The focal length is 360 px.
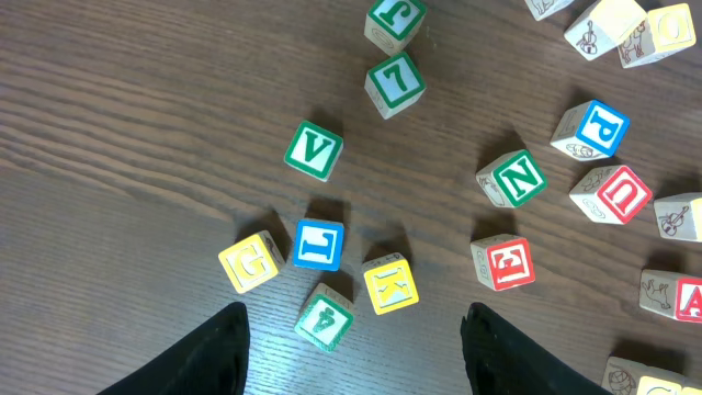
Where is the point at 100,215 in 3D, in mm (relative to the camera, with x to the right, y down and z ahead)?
(-185, 13, 257)

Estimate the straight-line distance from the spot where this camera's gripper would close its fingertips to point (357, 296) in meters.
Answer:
0.17

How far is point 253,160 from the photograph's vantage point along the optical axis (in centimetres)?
26.1

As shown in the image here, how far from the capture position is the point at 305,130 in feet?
0.76

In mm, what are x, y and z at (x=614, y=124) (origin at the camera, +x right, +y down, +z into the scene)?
(177, -50, 239)

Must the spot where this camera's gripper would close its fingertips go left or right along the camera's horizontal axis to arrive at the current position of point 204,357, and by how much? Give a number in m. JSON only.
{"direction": "left", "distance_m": 0.028}

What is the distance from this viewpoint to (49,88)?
0.843 feet

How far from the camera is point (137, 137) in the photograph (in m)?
0.26

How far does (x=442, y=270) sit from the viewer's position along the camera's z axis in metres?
0.27

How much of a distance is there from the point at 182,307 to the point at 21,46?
0.22 metres

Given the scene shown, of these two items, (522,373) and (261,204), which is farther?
(261,204)

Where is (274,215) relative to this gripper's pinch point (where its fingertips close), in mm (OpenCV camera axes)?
(-57, -21, 166)

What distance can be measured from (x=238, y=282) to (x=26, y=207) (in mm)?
171

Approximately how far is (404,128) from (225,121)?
0.13 meters

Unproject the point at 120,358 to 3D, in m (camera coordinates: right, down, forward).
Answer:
(-0.170, 0.116, 0.256)

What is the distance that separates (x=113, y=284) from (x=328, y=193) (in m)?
0.17

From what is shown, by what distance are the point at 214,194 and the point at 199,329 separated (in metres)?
0.20

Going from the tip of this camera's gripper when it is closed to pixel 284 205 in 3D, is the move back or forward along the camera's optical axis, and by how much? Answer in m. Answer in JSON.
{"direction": "forward", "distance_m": 0.166}

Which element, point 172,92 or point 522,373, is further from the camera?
point 172,92

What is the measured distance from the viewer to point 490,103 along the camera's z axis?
26.8cm

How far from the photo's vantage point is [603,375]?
0.880ft

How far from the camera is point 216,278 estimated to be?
10.21 inches

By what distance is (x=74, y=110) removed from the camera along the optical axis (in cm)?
25.7

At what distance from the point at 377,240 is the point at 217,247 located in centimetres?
11.7

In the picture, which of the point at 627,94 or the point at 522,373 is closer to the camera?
the point at 522,373
